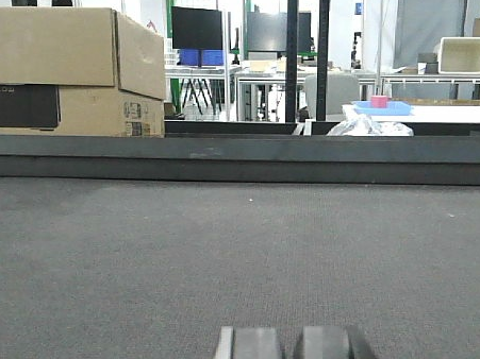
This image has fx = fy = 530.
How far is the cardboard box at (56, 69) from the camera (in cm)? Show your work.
Physical size ≈ 21.2 cm
Endpoints: (55, 134), (57, 9)
Size in the image = √((57 − 55)² + (134 − 9)²) = 125 px
Depth = focal length × physical size / size in the image = 530 × 21.2 / 125 = 89.9 cm
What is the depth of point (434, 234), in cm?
67.2
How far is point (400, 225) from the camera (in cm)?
70.4
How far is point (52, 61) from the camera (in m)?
0.91
